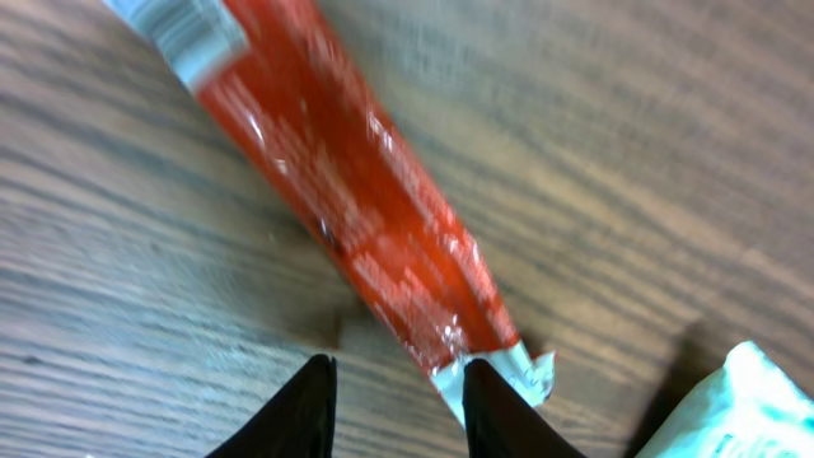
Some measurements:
Which vertical edge of the frame is the closest one to the long red packet at (252, 51), right or left? Return JSON. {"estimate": "left"}
From the middle of the image, which direction, left or right, should a sideways sweep go so that it reaches the border having never met the long red packet at (252, 51)? Return JSON. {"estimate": "right"}
